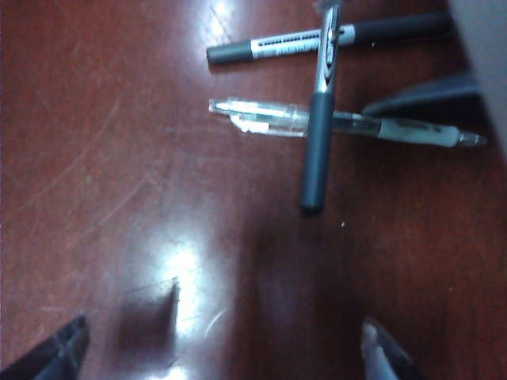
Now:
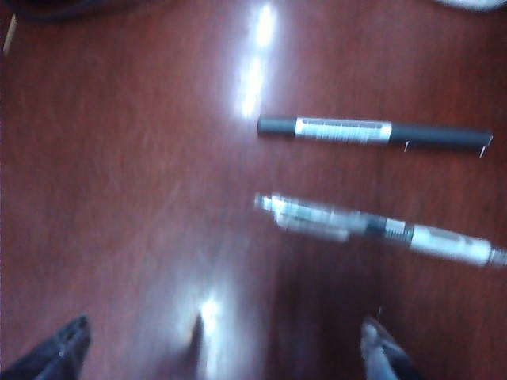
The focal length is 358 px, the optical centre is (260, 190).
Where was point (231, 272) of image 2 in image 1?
[185, 194]
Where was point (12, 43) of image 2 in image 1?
out of view
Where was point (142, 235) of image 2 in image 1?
[80, 158]
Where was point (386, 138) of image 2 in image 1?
[352, 38]
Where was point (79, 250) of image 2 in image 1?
[10, 178]
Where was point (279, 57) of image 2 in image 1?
out of view
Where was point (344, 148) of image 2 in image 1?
[305, 55]
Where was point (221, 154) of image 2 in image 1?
[166, 65]
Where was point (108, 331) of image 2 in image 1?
[50, 262]
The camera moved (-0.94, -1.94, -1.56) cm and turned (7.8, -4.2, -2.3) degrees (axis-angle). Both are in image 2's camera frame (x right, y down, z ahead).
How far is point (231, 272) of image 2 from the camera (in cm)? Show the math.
In image 1: (185, 194)
Lens distortion: small
Without the rotation = (185, 194) rotated by (-7.8, 4.2, 2.3) degrees = (210, 240)
Parallax in y = 240 - 272 = -32 px
Pixels from centre = 240 - 190 = 50 px
Depth = (focal length · move down - pixels from centre · move ahead) / parallax = (358 · (-1.94) - 50 · (-1.56)) / (-32) = (-694.52 - (-78)) / (-32) = -616.52 / (-32) = 19.3 cm
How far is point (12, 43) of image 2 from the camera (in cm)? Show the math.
In image 1: out of view, so can't triangulate
Depth by eye ≈ 24.6 cm
